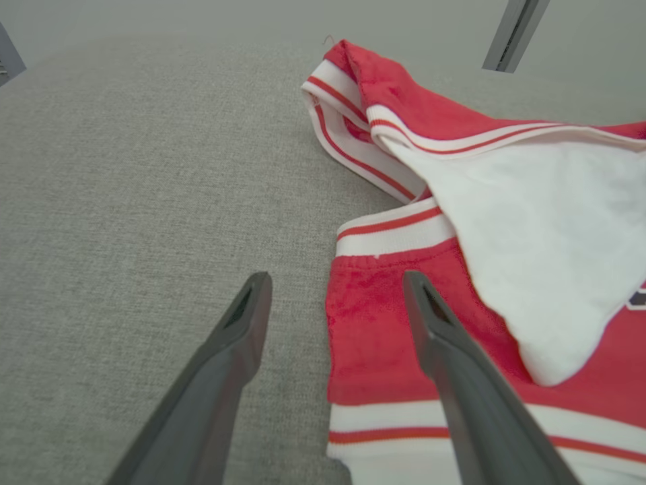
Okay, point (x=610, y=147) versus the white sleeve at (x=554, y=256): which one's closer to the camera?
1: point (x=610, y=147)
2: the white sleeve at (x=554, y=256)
2
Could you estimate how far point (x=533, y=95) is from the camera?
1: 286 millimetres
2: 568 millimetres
1
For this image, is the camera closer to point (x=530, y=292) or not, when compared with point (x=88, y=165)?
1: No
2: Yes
2
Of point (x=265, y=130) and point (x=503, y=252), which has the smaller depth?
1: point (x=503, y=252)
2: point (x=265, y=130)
1
